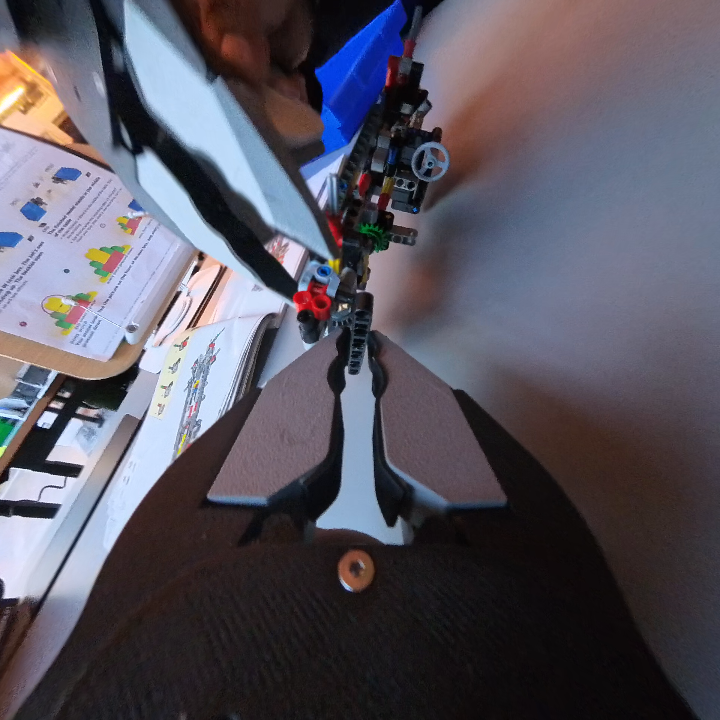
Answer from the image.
### The grey table @ x=584, y=350 is how far from the camera? Use centimetres. No need to be exact.
13 cm

### Depth of the thin black perforated beam @ x=359, y=342 from the viewer? Use centimetres. No need to be exact.
13 cm

### Work out how far the open instruction booklet @ x=202, y=389 is from the camera's viewpoint. Use centimetres. No need to be exact.
33 cm

### Please report the distance between the lens and pixel x=183, y=711. Use centimetres. No need to be exact.
4 cm

### please estimate depth for pixel x=572, y=105
Use centimetres. No need to be exact.
20 cm

### In three-dimensional space, how far apart are the thin black perforated beam @ x=359, y=342 and the grey table @ x=584, y=350? Use centimetres. No need to be exact.
10 cm

### Pixel x=291, y=69 is how far from the camera? Use centimetres. No need to be exact.
16 cm

### Could you work out the distance between pixel x=291, y=69 and pixel x=572, y=105? Use centimetres. No need to be exact.
18 cm

